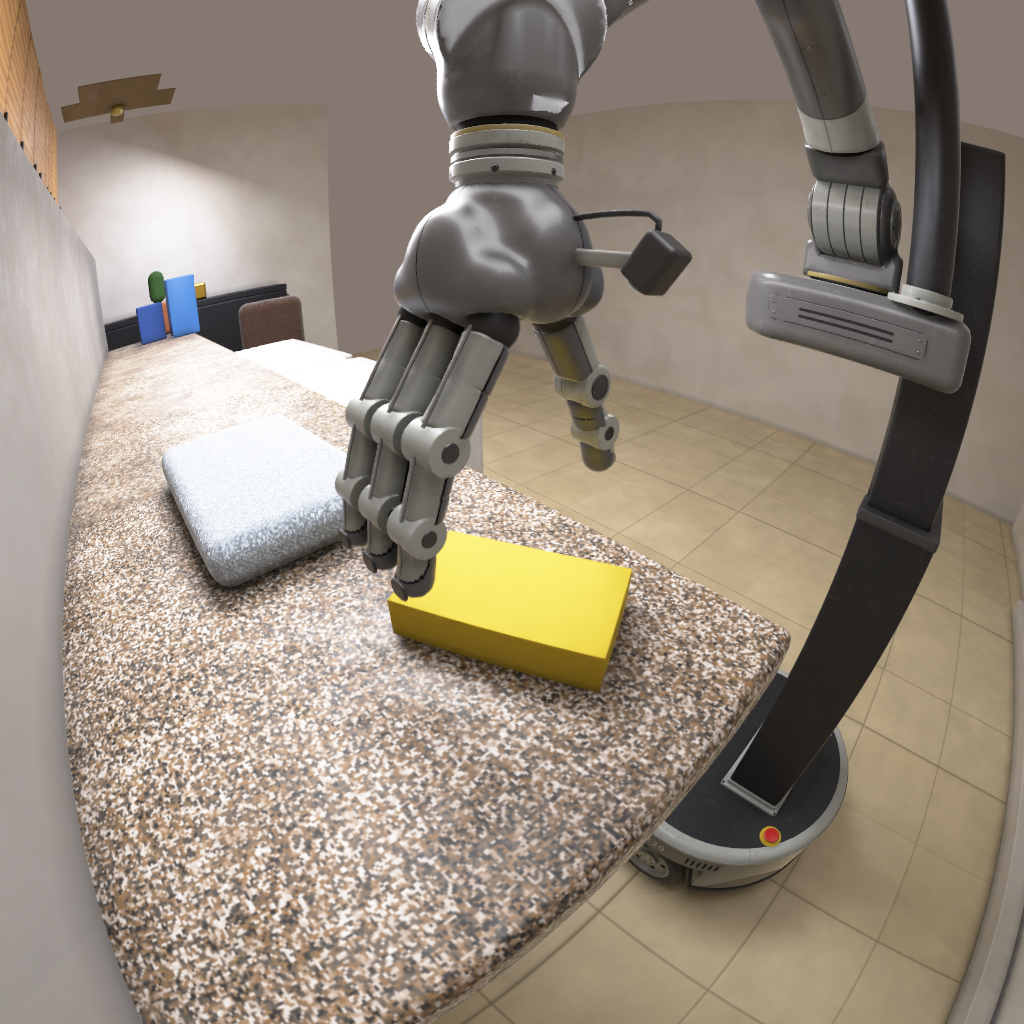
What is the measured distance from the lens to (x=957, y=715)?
3.756ft

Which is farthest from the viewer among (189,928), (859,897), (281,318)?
(281,318)

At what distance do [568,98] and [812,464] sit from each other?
3415 mm

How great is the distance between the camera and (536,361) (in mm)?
5142

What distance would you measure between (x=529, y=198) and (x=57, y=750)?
0.40m

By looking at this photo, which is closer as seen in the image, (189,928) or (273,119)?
(189,928)

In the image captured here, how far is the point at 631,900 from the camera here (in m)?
0.86

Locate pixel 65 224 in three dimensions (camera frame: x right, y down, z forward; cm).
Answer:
(-106.0, -68.2, 69.7)

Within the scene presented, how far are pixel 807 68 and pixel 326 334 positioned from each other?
4262 mm

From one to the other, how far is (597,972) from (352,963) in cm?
98.8

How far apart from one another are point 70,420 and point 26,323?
0.880 feet

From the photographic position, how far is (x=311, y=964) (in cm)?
13.4

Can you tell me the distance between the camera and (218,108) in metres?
2.42

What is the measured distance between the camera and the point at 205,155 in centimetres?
255.8

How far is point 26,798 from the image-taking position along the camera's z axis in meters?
0.12

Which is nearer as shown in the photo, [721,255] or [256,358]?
[256,358]

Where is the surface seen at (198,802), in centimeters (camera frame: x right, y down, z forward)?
(-16.5, 15.3, 19.5)

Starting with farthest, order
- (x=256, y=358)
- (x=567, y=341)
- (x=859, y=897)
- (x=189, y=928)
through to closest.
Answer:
(x=256, y=358)
(x=859, y=897)
(x=567, y=341)
(x=189, y=928)

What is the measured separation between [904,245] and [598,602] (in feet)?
12.20

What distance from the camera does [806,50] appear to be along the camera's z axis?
28.6cm

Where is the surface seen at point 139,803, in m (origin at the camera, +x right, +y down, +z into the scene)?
(-0.203, 0.159, 0.185)

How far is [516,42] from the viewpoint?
0.509 feet
